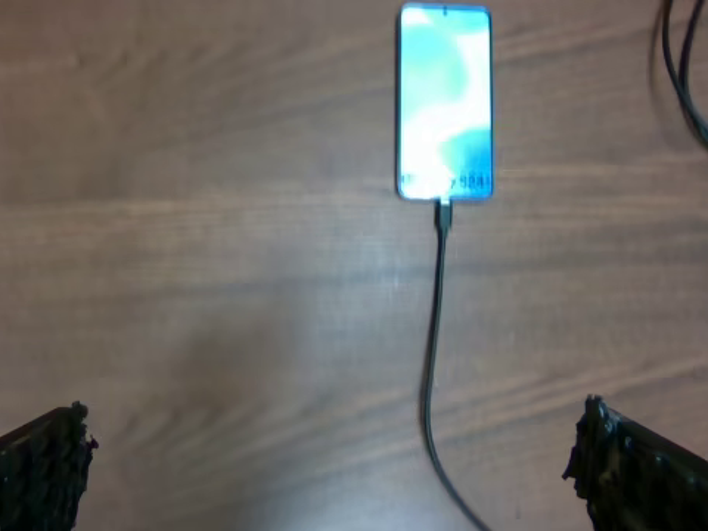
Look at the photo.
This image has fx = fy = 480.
Tell me the horizontal and vertical moves to align the end effector with the phone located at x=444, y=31. Use centimetres. Round it.
=> Right 10 cm, then up 7 cm.
